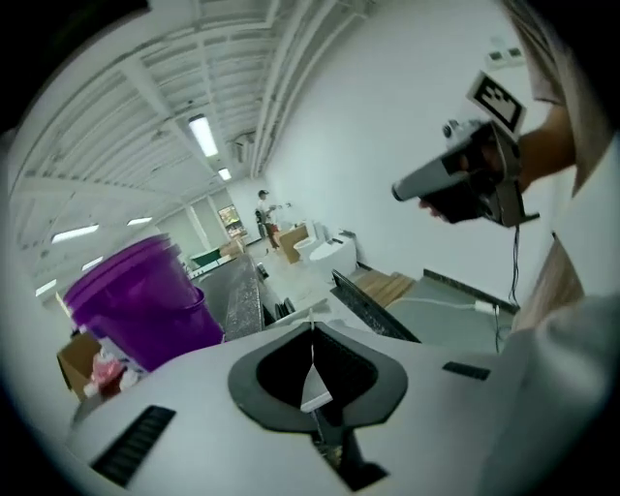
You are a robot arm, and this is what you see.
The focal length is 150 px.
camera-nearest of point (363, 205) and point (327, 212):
point (363, 205)
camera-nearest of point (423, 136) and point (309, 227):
point (423, 136)
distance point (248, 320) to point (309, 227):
2.6 m
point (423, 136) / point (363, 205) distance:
1.0 m
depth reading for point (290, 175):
3.0 m
